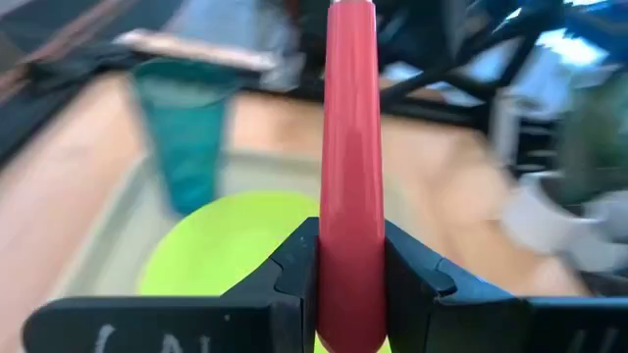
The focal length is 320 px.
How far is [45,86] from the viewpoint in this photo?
0.46m

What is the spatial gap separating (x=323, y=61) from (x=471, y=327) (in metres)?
0.58

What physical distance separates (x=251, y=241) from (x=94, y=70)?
41.4 cm

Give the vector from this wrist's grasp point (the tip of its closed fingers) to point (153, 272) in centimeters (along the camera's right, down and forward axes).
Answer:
(-16.2, 6.7, 18.5)

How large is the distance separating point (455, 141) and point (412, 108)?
108mm

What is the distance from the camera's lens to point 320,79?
0.60 m

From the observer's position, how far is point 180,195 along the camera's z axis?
0.34 m

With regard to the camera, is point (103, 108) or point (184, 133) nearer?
point (184, 133)

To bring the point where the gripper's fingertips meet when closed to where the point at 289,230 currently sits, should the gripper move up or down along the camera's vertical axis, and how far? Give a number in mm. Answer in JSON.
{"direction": "down", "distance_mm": 41}

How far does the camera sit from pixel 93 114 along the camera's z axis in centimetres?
45.7

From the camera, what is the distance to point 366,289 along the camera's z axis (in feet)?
0.27

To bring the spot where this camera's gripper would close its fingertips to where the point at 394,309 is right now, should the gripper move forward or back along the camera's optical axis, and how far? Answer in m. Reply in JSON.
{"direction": "back", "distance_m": 0.033}

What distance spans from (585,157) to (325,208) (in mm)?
440

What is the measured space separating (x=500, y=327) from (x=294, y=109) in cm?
56.5

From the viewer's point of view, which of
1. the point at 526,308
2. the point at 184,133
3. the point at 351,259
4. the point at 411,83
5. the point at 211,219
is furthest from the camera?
the point at 411,83

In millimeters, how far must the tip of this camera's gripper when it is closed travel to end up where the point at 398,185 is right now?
396

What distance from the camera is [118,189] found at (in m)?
0.36

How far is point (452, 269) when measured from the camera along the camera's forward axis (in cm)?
6.7

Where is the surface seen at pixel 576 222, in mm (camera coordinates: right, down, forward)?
(343, 56, 413)

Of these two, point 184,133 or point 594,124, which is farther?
point 594,124

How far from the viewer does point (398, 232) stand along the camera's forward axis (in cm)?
8.9

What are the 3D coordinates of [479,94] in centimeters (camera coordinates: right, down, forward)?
(34.4, -18.0, 66.6)

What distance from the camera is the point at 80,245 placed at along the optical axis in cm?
31.5

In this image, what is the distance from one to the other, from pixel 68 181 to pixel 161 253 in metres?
0.16

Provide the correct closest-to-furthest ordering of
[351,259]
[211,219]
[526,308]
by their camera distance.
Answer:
[526,308] < [351,259] < [211,219]

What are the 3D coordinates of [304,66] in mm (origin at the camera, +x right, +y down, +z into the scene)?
(-22, -211, 590)

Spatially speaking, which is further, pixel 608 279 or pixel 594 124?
pixel 608 279
